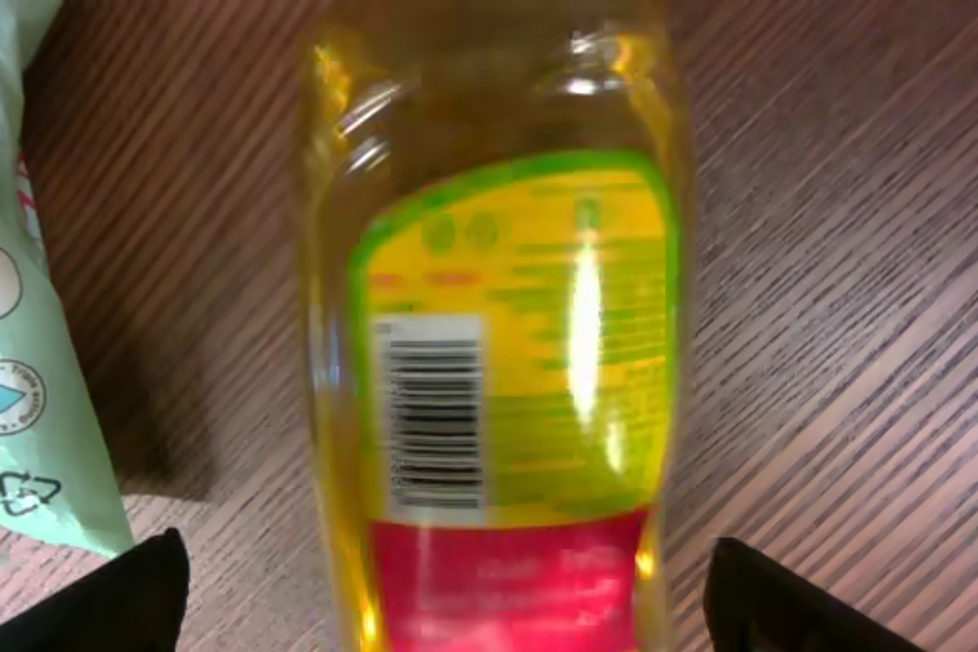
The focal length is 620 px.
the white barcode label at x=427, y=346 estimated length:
3.0 centimeters
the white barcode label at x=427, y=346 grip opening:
1.4 centimeters
